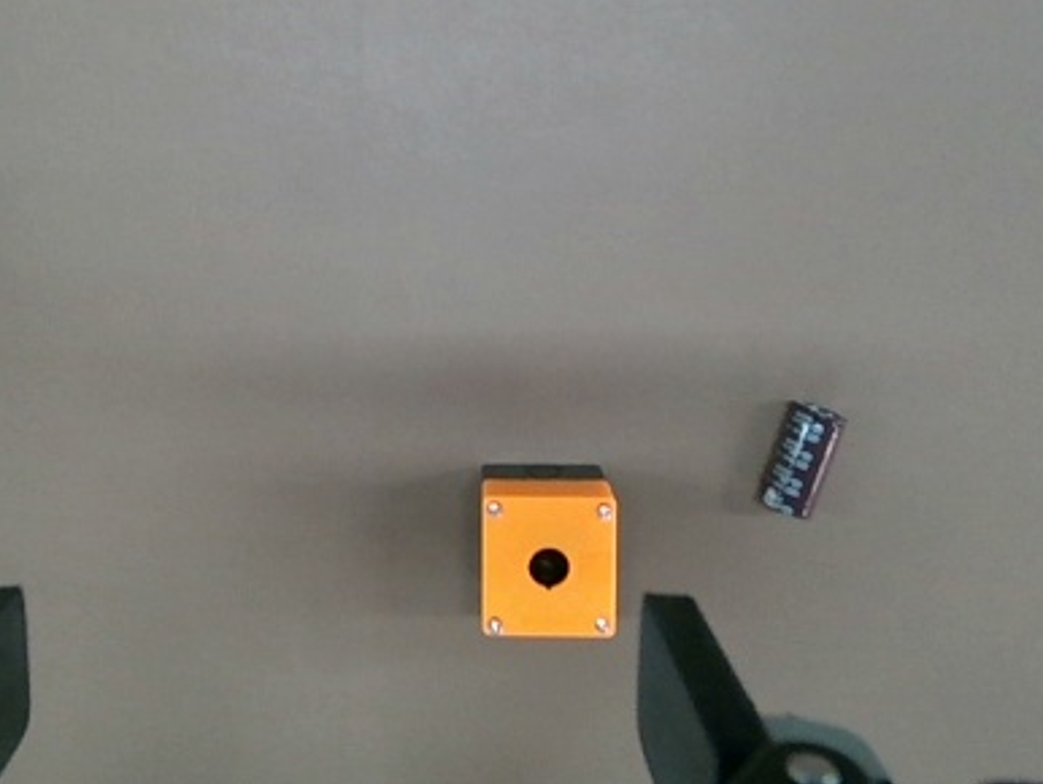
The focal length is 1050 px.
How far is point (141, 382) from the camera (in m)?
0.634
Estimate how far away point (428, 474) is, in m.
0.627
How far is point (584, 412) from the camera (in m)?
0.619
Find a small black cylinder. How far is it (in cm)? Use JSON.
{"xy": [798, 458], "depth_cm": 59.1}
